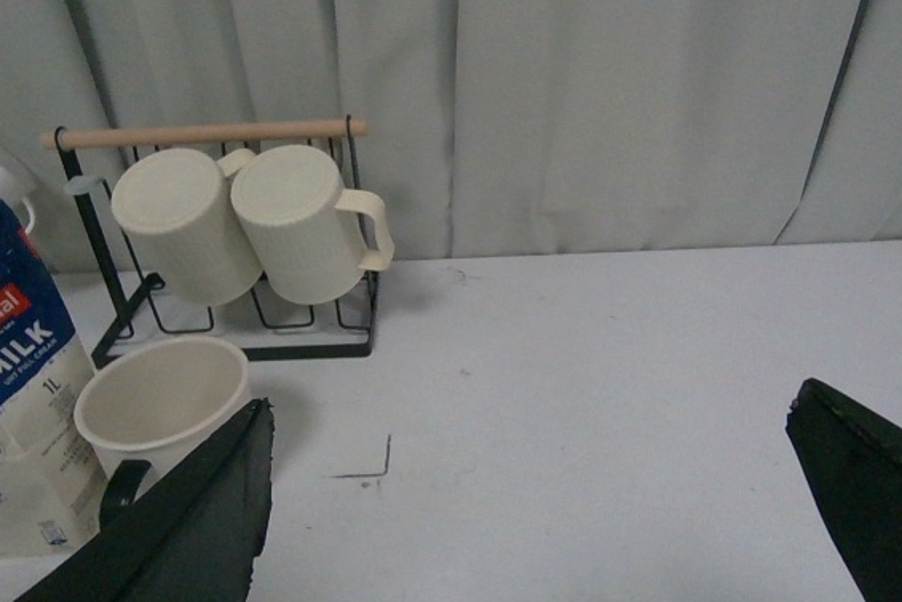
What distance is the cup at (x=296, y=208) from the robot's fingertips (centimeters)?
34.0 cm
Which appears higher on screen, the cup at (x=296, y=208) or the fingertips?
the cup at (x=296, y=208)
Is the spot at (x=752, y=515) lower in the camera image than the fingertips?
yes
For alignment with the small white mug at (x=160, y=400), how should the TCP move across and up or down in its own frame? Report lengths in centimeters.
left 19.8 cm, down 21.2 cm
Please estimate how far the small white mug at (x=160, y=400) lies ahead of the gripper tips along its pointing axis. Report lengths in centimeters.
23.1 cm
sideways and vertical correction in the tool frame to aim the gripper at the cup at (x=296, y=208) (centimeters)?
left 11.3 cm, down 11.0 cm
